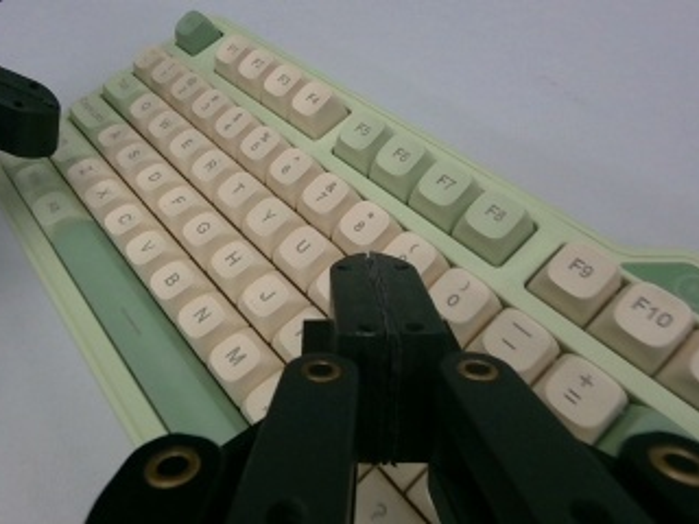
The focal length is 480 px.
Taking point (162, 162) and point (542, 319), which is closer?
point (542, 319)

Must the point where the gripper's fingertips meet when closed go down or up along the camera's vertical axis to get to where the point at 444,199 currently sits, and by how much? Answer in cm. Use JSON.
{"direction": "up", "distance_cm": 2.8}

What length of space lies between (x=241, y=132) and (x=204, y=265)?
0.058 metres

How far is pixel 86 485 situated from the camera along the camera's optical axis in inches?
5.86

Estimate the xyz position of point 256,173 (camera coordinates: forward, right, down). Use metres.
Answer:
(0.178, -0.035, -0.034)

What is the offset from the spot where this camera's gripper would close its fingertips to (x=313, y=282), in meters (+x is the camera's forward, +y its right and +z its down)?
(0.035, -0.015, -0.002)

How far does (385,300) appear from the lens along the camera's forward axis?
8.2cm

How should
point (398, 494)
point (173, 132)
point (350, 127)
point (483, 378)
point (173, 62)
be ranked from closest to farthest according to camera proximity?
point (483, 378), point (398, 494), point (350, 127), point (173, 132), point (173, 62)

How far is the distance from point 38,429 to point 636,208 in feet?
0.764

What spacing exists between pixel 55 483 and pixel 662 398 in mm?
180

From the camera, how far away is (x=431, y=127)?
221 millimetres

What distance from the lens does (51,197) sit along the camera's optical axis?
0.613ft

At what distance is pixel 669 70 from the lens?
221 millimetres

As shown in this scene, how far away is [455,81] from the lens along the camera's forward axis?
0.776 ft

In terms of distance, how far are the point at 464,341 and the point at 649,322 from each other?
44 millimetres

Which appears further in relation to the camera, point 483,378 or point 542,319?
point 542,319

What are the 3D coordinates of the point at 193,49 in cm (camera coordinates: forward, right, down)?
(22.9, -7.7, -10.5)

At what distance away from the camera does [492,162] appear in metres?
0.204

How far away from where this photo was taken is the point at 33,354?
0.178 m

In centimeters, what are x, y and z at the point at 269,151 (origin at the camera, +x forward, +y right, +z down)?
(17.5, -3.0, -4.1)

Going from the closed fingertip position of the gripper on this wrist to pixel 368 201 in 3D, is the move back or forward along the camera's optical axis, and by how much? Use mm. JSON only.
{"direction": "forward", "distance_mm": 41}

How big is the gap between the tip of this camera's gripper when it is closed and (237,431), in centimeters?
5.1

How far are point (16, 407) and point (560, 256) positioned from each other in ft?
0.627

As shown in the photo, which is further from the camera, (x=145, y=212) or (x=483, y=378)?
(x=145, y=212)

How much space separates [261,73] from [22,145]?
0.311 feet

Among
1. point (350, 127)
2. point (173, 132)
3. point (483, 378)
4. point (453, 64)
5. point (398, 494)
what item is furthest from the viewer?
point (453, 64)

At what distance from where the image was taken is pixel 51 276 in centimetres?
17.1
